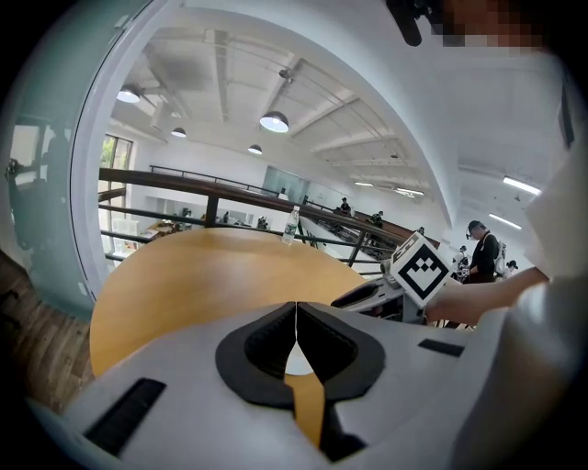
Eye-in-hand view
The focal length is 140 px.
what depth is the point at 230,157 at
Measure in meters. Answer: Close to 5.357 m.
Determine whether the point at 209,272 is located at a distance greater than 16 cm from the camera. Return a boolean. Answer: true
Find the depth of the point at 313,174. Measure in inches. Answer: It's about 273.5 in away.
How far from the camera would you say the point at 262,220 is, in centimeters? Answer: Approximately 530.8 cm.
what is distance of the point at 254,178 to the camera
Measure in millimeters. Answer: 6186 mm, roughly.
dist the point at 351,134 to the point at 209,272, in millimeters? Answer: Somewhere around 5719 mm.
